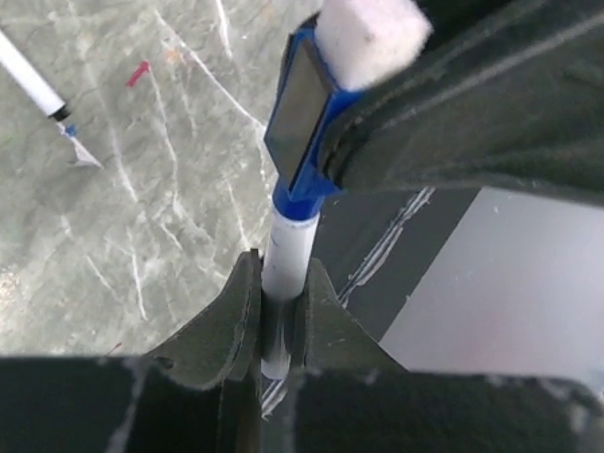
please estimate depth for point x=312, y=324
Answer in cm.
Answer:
9.4cm
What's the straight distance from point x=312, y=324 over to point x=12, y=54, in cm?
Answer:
20.9cm
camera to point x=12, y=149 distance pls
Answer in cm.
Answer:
24.1cm
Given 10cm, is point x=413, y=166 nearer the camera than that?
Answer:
Yes
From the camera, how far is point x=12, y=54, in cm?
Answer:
22.9cm
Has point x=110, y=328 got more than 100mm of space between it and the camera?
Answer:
Yes
